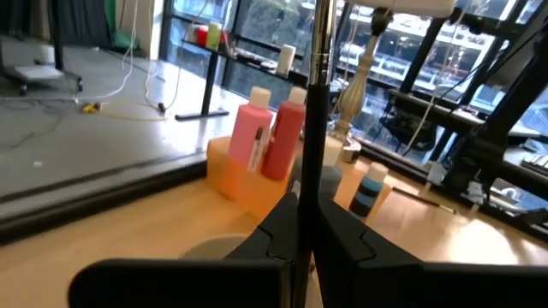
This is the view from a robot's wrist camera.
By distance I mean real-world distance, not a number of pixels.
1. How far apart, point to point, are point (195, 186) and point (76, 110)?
About 262.3 centimeters.
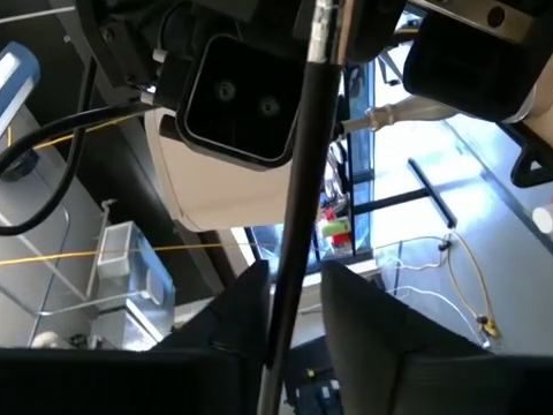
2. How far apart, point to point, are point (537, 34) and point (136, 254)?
About 377.5 centimeters.
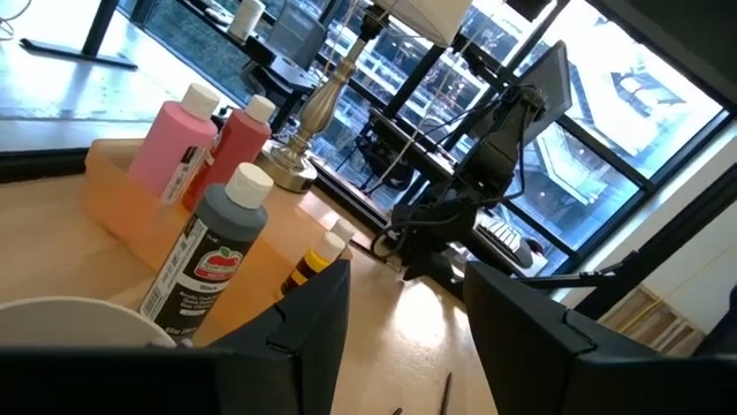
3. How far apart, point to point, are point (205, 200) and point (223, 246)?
About 3.5 centimeters.
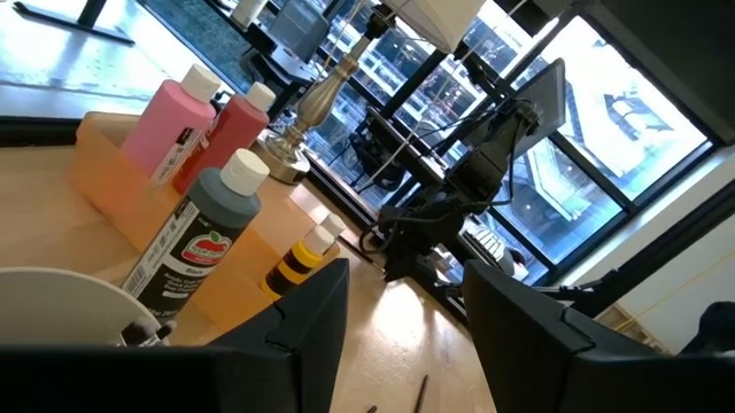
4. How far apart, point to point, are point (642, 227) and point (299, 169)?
About 339.4 centimeters.
